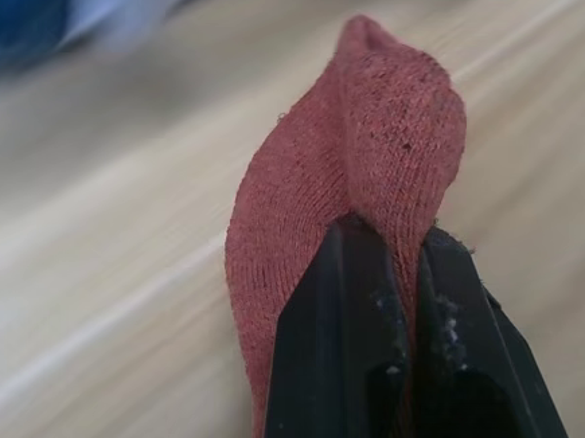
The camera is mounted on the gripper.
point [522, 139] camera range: 17.7 cm
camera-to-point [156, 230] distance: 17.3 cm
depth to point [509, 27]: 21.1 cm
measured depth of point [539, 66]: 19.7 cm
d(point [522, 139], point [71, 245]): 15.3 cm
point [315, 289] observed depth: 7.2 cm
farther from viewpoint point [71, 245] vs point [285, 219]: point [71, 245]
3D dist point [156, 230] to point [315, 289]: 11.1 cm
